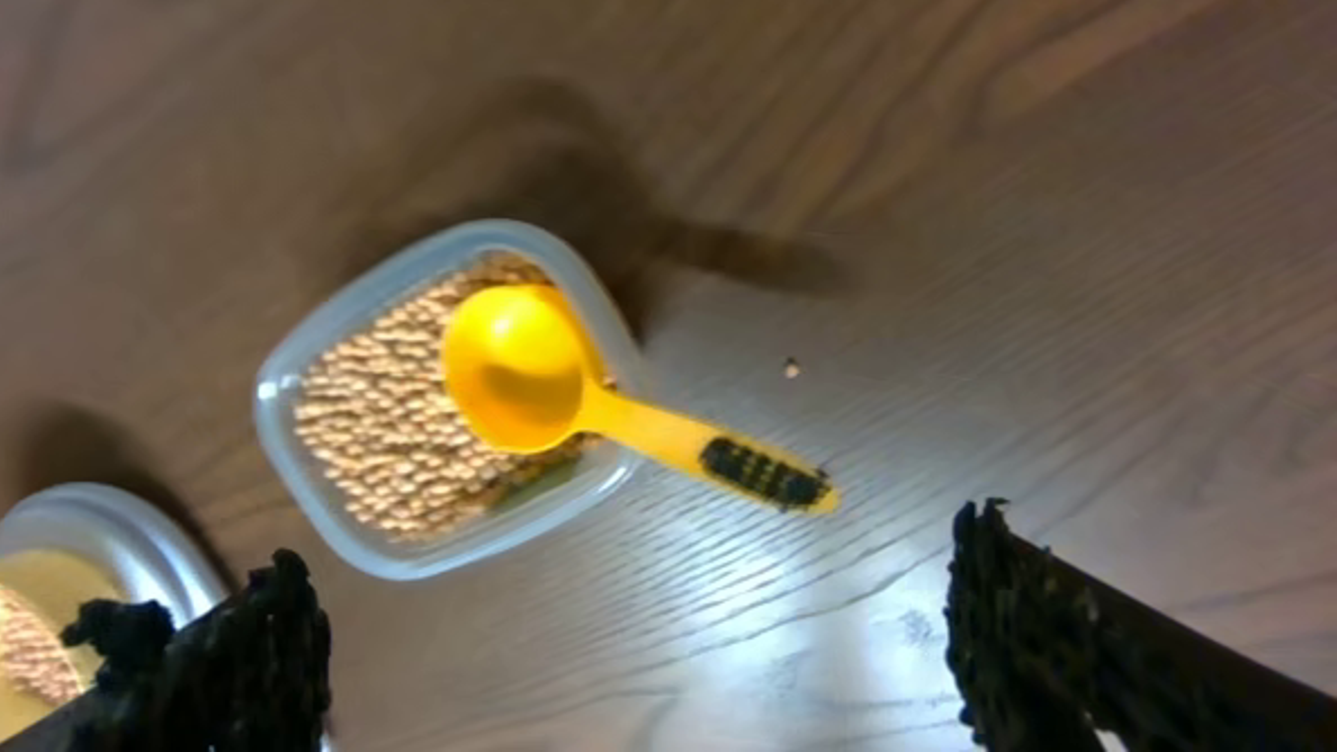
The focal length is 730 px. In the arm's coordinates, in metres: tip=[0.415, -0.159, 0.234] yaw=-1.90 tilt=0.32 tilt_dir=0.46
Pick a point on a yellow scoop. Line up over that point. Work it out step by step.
Yellow scoop: at (530, 392)
Spot straight below the gripper: (737, 317)
Gap right in the image ≈ -0.078 m
Gap up in the image ≈ -0.027 m
Image right, in the arm's axes = (cos(yaw), sin(yaw)) = (cos(-1.90), sin(-1.90)) = (-0.323, -0.946)
Image up, in the arm's axes = (-sin(yaw), cos(yaw)) = (0.946, -0.323)
Move = gap right × image right + gap up × image up = -0.078 × (-0.323, -0.946) + (-0.027) × (0.946, -0.323) = (0.000, 0.083) m
Goal = tip + move = (0.415, -0.159) + (0.000, 0.083) = (0.415, -0.076) m
Distance to move = √(0.000² + 0.083²) = 0.083 m
Lined up before moving (within 0.02 m)? 0.083 ≥ 0.02, so no
